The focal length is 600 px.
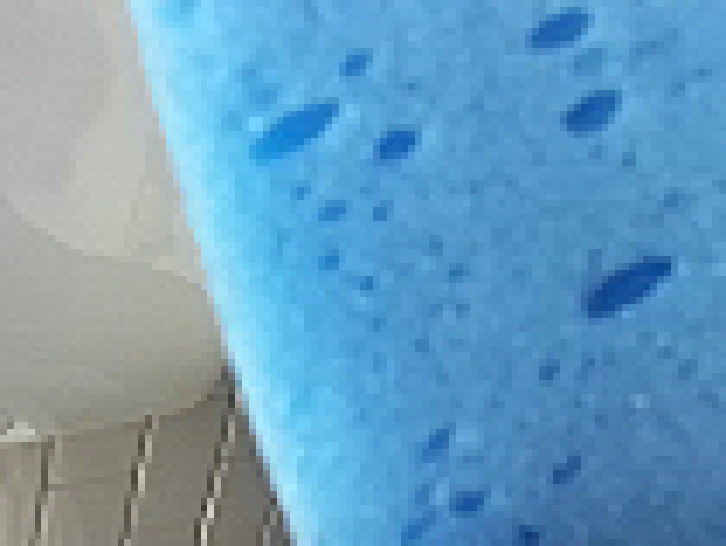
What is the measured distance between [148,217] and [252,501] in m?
0.520

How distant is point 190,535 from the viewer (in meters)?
0.712

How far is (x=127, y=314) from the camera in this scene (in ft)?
1.072

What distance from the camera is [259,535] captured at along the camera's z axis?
30.30 inches

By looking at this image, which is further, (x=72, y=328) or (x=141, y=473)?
(x=141, y=473)

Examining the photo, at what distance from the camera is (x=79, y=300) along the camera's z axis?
0.311 m

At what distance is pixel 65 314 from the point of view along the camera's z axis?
1.021 feet

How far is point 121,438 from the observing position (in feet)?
2.007

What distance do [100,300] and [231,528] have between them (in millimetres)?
516

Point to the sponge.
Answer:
(549, 259)

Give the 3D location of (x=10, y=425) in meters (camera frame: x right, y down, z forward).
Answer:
(-0.186, 0.081, 0.339)

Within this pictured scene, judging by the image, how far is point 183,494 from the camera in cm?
67.9

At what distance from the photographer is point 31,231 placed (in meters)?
0.284

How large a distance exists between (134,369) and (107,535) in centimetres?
40.1

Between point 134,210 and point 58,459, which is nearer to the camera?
point 134,210

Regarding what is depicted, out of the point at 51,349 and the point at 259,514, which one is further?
the point at 259,514

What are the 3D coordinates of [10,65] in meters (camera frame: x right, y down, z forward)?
(-0.140, -0.083, 0.254)

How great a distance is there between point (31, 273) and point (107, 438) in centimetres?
36.3
